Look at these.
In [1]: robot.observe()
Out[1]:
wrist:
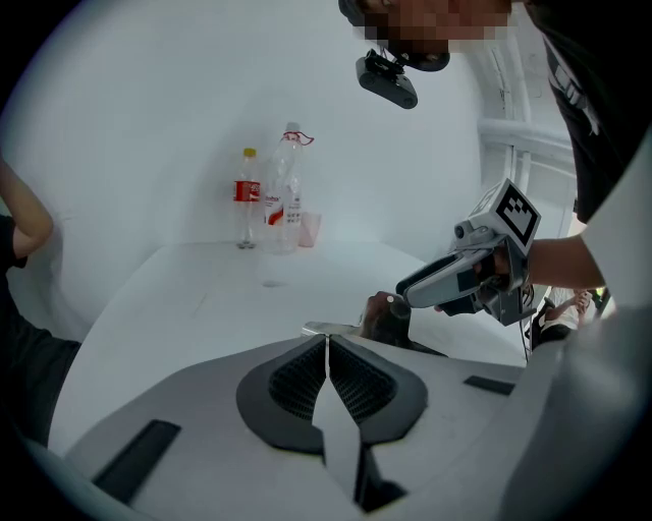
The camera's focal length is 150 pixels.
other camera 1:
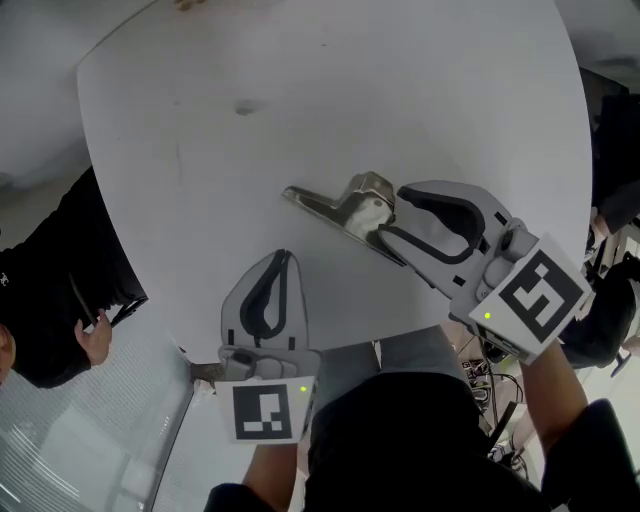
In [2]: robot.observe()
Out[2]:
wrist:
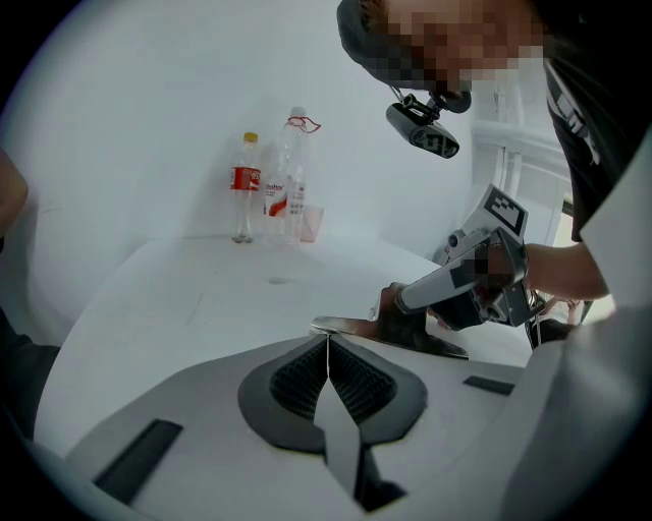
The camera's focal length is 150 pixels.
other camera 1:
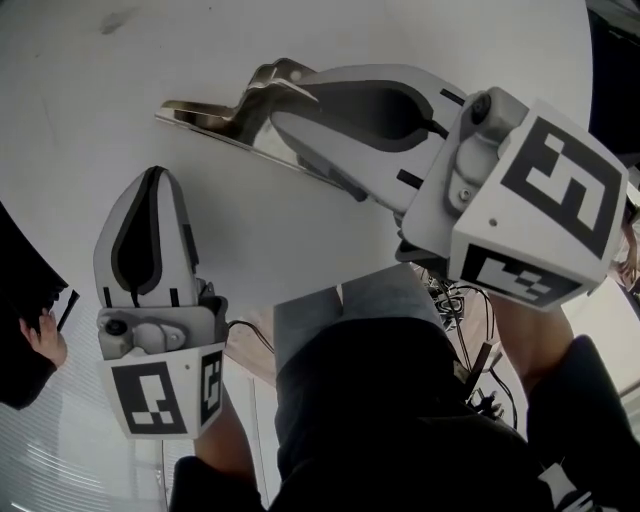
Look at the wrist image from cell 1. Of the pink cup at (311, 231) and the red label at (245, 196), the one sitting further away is the pink cup.
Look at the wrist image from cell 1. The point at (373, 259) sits 48 cm from the camera.
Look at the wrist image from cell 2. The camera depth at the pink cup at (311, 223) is 49 cm.
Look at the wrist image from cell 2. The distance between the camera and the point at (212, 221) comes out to 32 cm.
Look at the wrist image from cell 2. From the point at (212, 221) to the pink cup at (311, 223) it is 29 cm.
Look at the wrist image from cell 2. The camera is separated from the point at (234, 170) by 28 cm.
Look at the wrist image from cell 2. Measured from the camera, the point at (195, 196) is 27 cm away.
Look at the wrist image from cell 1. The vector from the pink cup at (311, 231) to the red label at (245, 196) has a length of 20 cm.
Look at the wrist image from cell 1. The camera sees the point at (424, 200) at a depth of 76 cm.
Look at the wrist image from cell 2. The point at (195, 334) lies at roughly 13 cm from the camera.
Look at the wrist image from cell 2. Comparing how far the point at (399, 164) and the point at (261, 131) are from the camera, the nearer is the point at (261, 131).
